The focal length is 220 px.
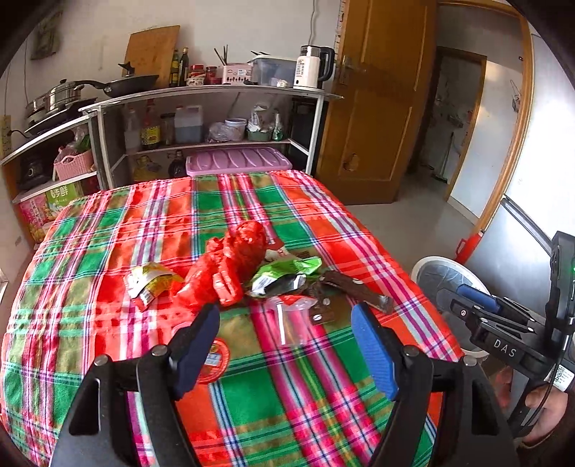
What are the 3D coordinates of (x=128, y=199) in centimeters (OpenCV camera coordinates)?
(-28.9, -8.8, 32.9)

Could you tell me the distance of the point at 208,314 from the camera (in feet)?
0.32

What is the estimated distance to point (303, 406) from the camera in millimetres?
142

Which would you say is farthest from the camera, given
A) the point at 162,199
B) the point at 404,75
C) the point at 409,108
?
the point at 409,108

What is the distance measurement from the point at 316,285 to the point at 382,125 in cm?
134.7

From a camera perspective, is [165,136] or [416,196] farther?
[416,196]

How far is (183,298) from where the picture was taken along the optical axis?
17.8 cm

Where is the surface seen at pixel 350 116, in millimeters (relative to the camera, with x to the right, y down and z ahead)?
(373, -733, 1044)

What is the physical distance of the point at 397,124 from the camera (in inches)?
45.74

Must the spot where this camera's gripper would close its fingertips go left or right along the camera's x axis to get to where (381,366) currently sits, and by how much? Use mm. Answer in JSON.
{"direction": "right", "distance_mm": 38}

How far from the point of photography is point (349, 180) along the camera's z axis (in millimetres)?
1340

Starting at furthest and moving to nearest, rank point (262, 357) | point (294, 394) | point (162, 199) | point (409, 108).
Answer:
point (409, 108) > point (162, 199) > point (262, 357) > point (294, 394)

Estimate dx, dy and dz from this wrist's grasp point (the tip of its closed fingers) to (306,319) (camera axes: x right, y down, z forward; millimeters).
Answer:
(21, 34, 73)

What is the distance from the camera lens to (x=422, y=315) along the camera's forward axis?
22.1 cm

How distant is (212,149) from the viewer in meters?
1.13

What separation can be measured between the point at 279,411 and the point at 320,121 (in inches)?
50.34

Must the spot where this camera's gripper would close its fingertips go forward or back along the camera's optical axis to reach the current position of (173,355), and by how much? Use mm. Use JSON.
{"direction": "back", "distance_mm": 64}

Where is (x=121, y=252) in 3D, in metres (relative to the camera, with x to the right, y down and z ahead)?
(-0.217, 0.006, 0.236)

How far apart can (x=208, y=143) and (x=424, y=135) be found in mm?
2751

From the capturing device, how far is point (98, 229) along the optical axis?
0.861ft

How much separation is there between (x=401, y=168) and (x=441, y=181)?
2.12 m

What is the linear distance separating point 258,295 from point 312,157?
998 millimetres

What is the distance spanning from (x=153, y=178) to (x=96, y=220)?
972mm

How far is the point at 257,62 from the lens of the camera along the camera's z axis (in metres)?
0.81

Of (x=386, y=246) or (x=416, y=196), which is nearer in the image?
(x=386, y=246)

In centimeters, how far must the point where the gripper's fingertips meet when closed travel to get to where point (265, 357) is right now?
7.5

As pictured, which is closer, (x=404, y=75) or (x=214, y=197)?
(x=214, y=197)
